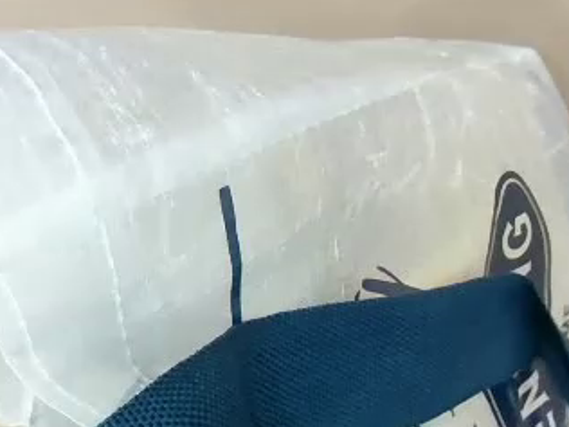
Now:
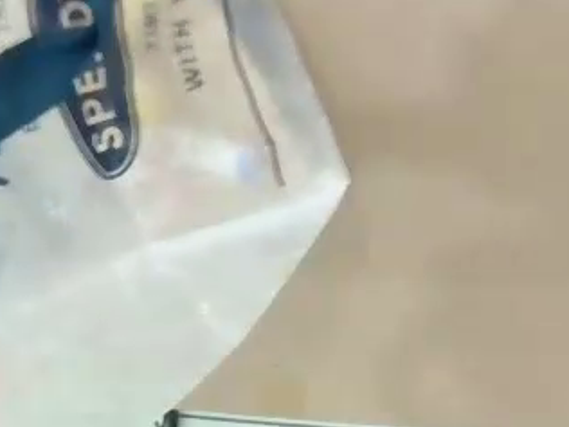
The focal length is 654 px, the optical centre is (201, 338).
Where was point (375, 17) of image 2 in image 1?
out of view
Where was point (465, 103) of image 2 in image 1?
out of view
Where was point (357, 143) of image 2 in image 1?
out of view
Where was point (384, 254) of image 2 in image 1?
out of view
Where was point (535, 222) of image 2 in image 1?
out of view
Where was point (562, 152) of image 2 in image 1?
out of view
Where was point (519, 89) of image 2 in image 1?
out of view
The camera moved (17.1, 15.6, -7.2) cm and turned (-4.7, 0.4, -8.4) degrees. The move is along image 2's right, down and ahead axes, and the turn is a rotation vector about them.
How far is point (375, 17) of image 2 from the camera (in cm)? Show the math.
Same point in image 1: out of view, so can't triangulate
Estimated depth ≈ 34.3 cm
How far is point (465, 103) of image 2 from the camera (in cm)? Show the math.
Same point in image 1: out of view, so can't triangulate
Estimated depth ≈ 34.2 cm
